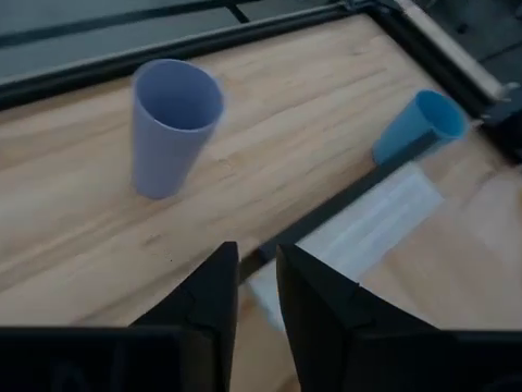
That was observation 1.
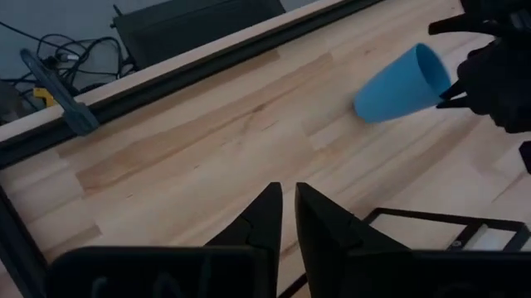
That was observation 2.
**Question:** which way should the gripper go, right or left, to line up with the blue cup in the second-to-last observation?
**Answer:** left

